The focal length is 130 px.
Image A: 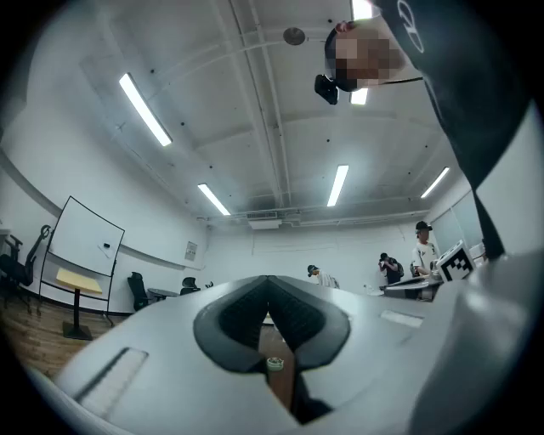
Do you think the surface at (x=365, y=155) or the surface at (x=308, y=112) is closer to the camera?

The surface at (x=308, y=112).

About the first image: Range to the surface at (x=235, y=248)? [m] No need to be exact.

4.2 m.

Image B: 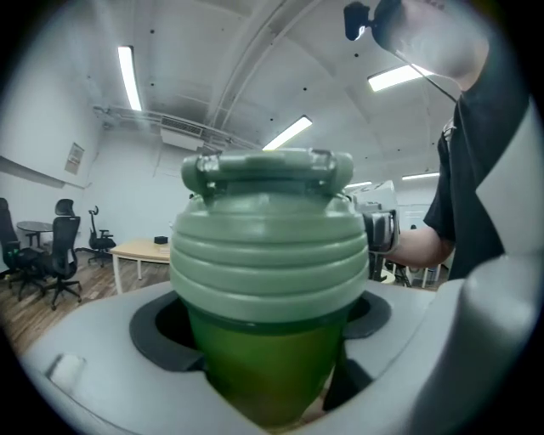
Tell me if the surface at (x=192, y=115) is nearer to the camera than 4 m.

Yes.

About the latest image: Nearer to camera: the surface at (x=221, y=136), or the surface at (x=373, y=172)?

The surface at (x=221, y=136).

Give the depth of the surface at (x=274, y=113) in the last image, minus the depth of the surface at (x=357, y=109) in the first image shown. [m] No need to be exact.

0.8 m.

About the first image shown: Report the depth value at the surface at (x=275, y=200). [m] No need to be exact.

3.8 m.

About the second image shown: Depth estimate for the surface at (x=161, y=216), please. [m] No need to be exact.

2.5 m.

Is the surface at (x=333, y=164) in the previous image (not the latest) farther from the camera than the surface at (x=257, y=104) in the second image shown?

Yes.

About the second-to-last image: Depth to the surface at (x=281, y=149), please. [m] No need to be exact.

2.4 m.

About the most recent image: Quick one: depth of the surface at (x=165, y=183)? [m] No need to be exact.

2.5 m.

